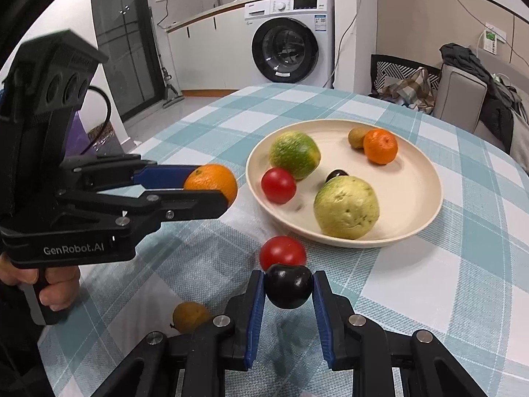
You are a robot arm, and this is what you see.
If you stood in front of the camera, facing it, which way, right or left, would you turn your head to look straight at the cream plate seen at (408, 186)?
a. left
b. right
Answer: a
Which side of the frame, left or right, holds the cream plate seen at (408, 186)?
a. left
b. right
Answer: b
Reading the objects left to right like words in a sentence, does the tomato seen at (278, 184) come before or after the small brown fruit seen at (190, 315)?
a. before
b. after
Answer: b
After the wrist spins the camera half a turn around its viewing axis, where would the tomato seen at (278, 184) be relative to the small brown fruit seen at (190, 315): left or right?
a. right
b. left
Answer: b
